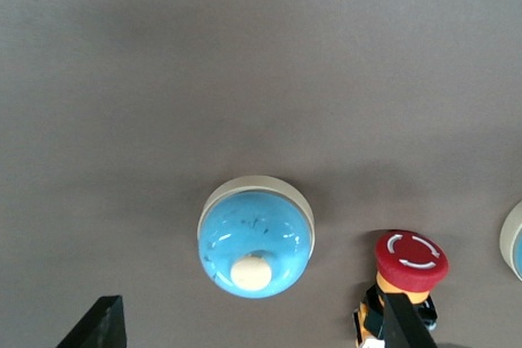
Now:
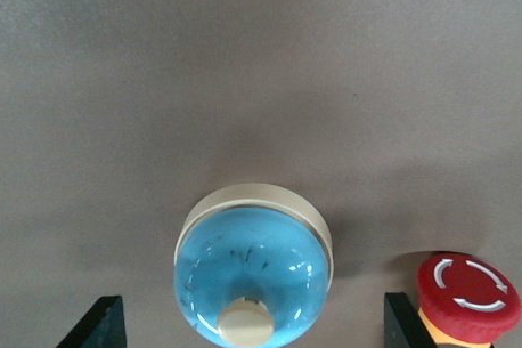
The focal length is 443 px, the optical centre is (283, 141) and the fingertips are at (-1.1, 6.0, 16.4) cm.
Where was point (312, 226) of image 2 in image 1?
[300, 207]
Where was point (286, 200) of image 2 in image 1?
[281, 187]
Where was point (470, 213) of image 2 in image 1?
[415, 202]
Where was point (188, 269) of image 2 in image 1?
[210, 234]
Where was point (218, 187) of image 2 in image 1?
[230, 176]
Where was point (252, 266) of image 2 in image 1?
[257, 232]
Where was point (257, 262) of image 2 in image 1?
[260, 230]
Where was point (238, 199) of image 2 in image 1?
[246, 186]
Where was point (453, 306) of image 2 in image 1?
[398, 265]
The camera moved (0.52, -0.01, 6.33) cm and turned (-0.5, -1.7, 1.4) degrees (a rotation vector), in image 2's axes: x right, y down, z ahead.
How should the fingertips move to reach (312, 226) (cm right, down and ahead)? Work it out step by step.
In image 1: (300, 207)
Lens distortion: small
Corrected for the turn = (300, 207) rotated by (0.5, 1.7, -1.4) degrees = (315, 203)
Shift in y = 203 − 226 = -23 px
Pixels from centre = 203 − 141 = 62 px
Depth = (focal length × move down − pixels from centre × move ahead) / shift = (443 × (-0.01) − 62 × 6.33) / (-23) = (-4.43 − 392.46) / (-23) = -396.89 / (-23) = 17.3 cm
Right of the camera = (x − centre x) × depth / focal length = (312 − 283) × 17.3 / 443 = 1.1 cm
Down from the camera = (y − centre y) × depth / focal length = (226 − 141) × 17.3 / 443 = 3.3 cm
Offset = (right, down, depth) − fingertips = (1.1, 3.3, 17.3) − (-1.1, 6.0, 16.4) = (2.2, -2.7, 0.9) cm
Between the fingers? no
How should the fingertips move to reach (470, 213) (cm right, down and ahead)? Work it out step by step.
In image 1: (415, 202)
Lens distortion: small
Corrected for the turn = (415, 202) rotated by (0.5, 1.7, -1.4) degrees = (431, 195)
Shift in x = 431 − 470 = -39 px
Pixels from centre = 431 − 283 = 148 px
Depth = (focal length × move right − pixels from centre × move ahead) / shift = (443 × 0.52 − 148 × 6.33) / (-39) = (230.36 − 936.84) / (-39) = -706.48 / (-39) = 18.1 cm
Right of the camera = (x − centre x) × depth / focal length = (470 − 283) × 18.1 / 443 = 7.6 cm
Down from the camera = (y − centre y) × depth / focal length = (213 − 141) × 18.1 / 443 = 2.9 cm
Offset = (right, down, depth) − fingertips = (7.6, 2.9, 18.1) − (-1.1, 6.0, 16.4) = (8.7, -3.1, 1.7) cm
Between the fingers? no
